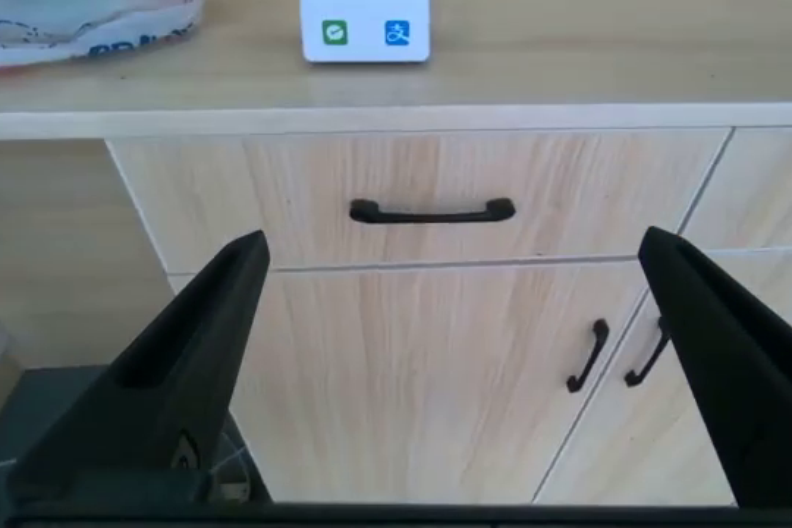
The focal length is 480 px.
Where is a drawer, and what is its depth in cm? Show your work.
Pixel: (593, 185)
Endpoints: (138, 206), (694, 193)
Size in pixels = √((694 − 138)² + (206 − 193)²) = 556 px
True size ≈ 46.0 cm
Distance from the camera = focal length × true size ÷ size in pixels = 480 × 46.0 ÷ 556 = 39.7 cm
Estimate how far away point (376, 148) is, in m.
0.348
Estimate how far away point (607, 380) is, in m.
0.629
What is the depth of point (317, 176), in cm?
36.0
